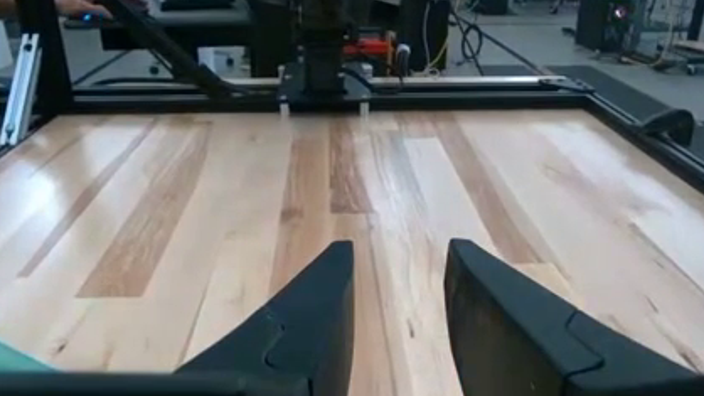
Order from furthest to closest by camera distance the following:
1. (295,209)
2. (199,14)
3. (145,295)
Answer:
1. (199,14)
2. (295,209)
3. (145,295)

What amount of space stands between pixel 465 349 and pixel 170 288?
1.099 ft

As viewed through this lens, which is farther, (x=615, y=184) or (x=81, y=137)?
(x=81, y=137)

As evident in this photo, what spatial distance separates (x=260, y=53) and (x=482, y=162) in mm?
627

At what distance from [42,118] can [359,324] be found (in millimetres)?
568

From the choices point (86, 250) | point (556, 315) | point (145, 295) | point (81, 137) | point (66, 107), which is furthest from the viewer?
point (66, 107)

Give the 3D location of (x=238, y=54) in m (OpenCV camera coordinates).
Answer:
(-0.239, -0.301, 1.125)

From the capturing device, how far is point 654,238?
456mm

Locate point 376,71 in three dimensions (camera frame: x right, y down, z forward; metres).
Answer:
(0.036, -0.189, 0.804)

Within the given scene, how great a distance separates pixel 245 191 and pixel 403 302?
0.216m

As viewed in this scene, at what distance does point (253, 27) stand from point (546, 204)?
76.0 cm

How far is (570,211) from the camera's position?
19.53 inches

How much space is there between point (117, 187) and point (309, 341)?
1.693 ft

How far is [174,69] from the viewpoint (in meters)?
0.704

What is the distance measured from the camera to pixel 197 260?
16.59 inches

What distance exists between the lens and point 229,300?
0.378 m

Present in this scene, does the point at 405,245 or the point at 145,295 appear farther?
the point at 405,245

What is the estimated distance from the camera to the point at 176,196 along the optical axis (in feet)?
1.694

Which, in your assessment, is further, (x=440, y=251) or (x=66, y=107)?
(x=66, y=107)

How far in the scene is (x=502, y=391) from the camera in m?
0.075

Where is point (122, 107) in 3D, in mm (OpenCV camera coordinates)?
(-312, -124, 729)

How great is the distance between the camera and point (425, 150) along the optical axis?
618 mm

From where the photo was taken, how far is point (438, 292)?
388 mm
